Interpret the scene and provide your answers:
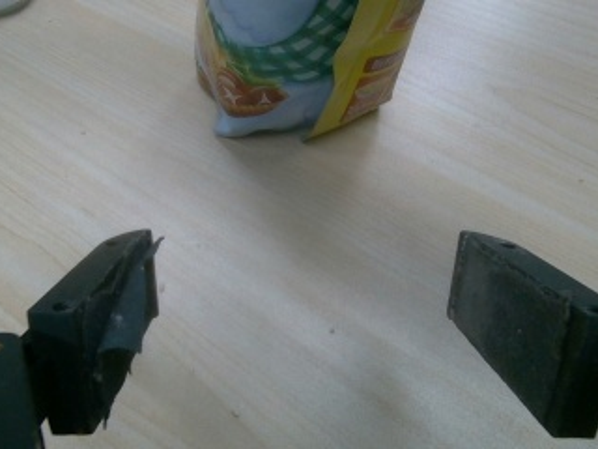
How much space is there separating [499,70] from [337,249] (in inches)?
5.10

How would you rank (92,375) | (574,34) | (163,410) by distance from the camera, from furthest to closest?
(574,34) > (163,410) > (92,375)

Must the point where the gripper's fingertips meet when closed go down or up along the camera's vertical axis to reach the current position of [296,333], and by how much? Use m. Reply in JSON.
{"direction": "down", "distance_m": 0.029}

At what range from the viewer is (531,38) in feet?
0.714

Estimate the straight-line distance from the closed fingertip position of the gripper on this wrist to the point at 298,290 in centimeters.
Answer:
3.3

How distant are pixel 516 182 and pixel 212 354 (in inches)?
5.33

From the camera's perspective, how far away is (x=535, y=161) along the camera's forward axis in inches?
6.94

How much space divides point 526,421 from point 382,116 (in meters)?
0.126

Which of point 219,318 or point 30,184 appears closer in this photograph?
point 219,318

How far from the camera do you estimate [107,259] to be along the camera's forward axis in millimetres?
77

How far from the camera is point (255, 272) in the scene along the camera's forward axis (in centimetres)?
14.4

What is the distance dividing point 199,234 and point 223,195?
20mm

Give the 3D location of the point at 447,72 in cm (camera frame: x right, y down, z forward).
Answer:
(7.1, -7.4, 20.2)

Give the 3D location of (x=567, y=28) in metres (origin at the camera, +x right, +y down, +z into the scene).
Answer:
(0.139, -0.102, 0.223)

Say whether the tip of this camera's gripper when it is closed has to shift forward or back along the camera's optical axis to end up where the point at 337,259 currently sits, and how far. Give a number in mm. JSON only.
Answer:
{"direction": "forward", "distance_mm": 36}

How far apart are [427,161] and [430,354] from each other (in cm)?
7.9

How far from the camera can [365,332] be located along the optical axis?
0.446ft

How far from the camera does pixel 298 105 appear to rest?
148 millimetres

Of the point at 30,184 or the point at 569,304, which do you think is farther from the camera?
the point at 30,184

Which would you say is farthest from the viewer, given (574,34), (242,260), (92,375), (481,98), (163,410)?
(574,34)

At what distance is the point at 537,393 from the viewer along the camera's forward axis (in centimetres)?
7.5

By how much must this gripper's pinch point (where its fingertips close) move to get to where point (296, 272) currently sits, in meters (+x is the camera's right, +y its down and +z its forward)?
(0.000, 0.010, 0.032)

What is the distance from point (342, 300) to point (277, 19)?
0.091m

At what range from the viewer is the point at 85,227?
0.490ft

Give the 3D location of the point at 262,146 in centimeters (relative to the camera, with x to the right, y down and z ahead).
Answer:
(-1.6, -3.3, 17.3)

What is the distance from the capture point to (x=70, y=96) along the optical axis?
184mm

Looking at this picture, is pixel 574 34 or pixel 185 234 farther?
pixel 574 34
